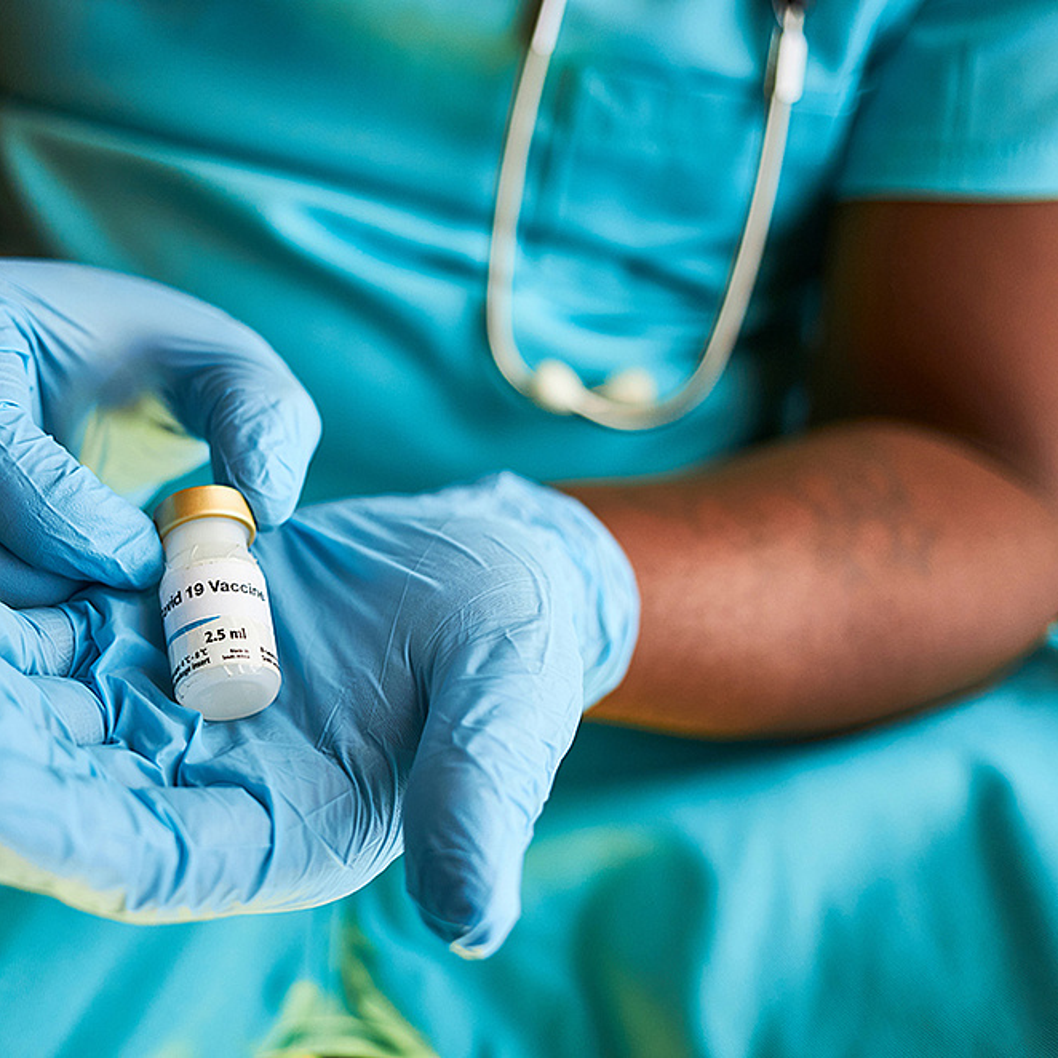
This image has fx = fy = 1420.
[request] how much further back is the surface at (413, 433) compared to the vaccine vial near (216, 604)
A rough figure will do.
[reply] 17 centimetres
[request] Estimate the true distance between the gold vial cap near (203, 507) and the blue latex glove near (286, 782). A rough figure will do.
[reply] 7 centimetres
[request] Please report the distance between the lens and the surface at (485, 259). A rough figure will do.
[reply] 45 centimetres
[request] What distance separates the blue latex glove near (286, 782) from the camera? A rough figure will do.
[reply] 29 centimetres
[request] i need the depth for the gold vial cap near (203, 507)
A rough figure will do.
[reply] 31 centimetres
